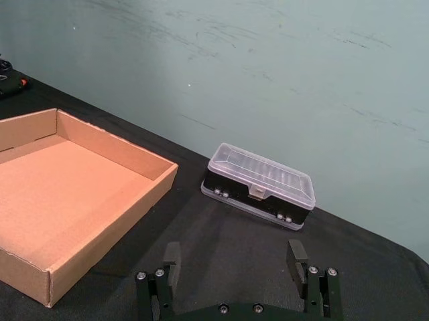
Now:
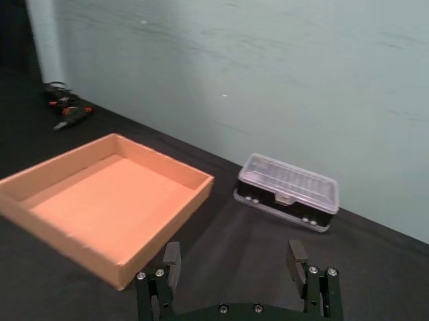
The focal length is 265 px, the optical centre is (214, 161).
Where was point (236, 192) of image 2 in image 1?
[202, 184]
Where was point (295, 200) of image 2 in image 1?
[271, 194]
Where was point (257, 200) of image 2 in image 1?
[226, 194]
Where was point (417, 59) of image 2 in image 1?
[383, 61]
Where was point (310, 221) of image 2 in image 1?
[284, 217]
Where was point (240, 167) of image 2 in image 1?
[207, 158]
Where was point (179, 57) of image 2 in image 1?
[140, 38]
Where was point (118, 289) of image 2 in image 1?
[47, 305]
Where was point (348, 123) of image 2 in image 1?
[314, 121]
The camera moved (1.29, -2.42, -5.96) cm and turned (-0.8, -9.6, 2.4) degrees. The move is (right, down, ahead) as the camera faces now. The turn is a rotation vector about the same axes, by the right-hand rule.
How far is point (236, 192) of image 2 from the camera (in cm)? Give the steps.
Same point in image 1: (202, 184)
Lens distortion: small
With the camera's turn undone = (202, 184) rotated by (0.8, 9.6, -2.4) degrees = (247, 180)
Disparity in y = 180 - 192 = -12 px
Pixels from centre = 180 - 161 = 19 px
Depth = (focal length · move down - pixels from centre · move ahead) / disparity = (265 · (-2.42) - 19 · (-5.96)) / (-12) = (-641.3 - (-113.24)) / (-12) = -528.06 / (-12) = 44.0 cm
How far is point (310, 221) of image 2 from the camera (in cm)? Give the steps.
Same point in image 1: (284, 217)
Lens distortion: small
With the camera's turn undone = (284, 217) rotated by (0.8, 9.6, -2.4) degrees = (336, 212)
Disparity in x = 336 - 310 = 26 px
Pixels from centre = 336 - 214 = 122 px
Depth = (focal length · move right - pixels from centre · move ahead) / disparity = (265 · 1.29 - 122 · (-5.96)) / 26 = (341.85 - (-727.12)) / 26 = 1068.97 / 26 = 41.1 cm
